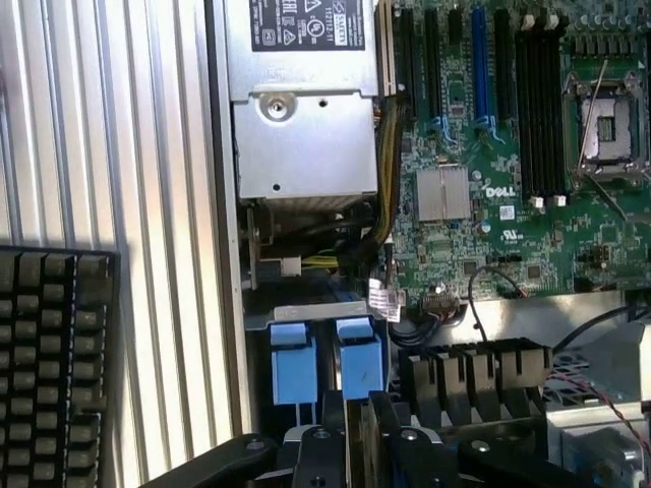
What is the depth value of point (96, 369)?
298 mm
Is point (303, 392) more distant from the camera than 90 mm?
Yes
What is the true 3D distance from point (303, 392) to point (588, 29)?
380 mm
Is distance camera to point (588, 29) smaller than 760 mm?
Yes
Let me know the depth of point (85, 293).
299 mm
Can you tell how far point (365, 45) is from the camera?
178 mm
How far away does point (336, 80) sit from the point where this was shot?
177 mm
